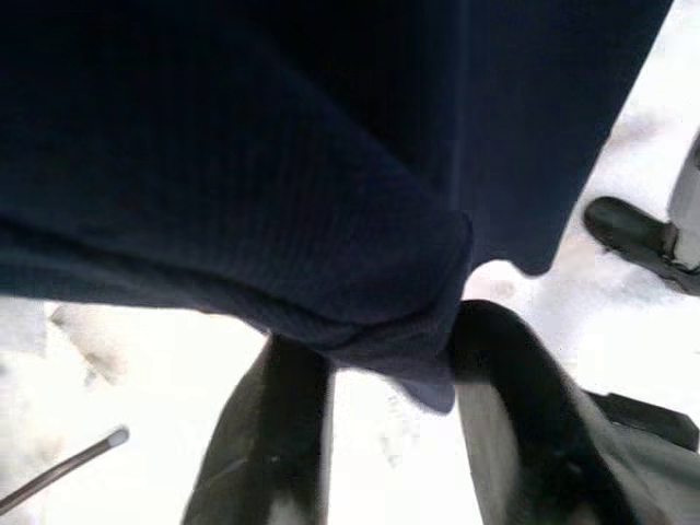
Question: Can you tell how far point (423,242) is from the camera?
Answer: roughly 6.1 centimetres

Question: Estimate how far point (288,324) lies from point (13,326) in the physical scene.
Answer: roughly 105.9 centimetres

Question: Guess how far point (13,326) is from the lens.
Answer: roughly 87.3 centimetres

